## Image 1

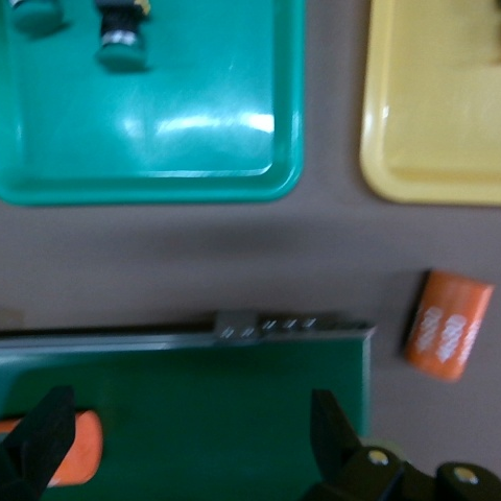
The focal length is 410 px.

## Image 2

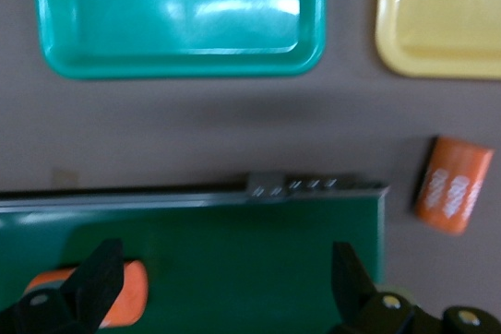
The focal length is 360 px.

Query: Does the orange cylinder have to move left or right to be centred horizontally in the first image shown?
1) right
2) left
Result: 2) left
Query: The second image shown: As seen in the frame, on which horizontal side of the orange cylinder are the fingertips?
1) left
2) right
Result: 1) left
